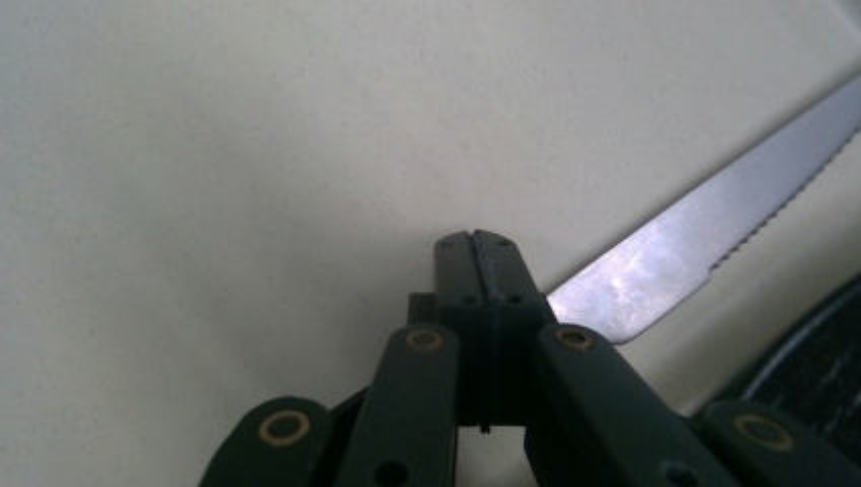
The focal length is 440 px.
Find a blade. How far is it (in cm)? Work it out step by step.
Pixel: (652, 268)
Edges: (701, 188), (741, 242)
Size in pixels = sqrt((741 - 701)^2 + (242 - 188)^2) = 67 px
Physical size ≈ 1.3 cm
Distance from the camera = focal length * physical size / size in pixels = 440 * 1.3 / 67 = 8.5 cm
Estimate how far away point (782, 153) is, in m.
0.091
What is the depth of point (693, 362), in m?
0.088
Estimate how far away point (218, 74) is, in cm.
11.8
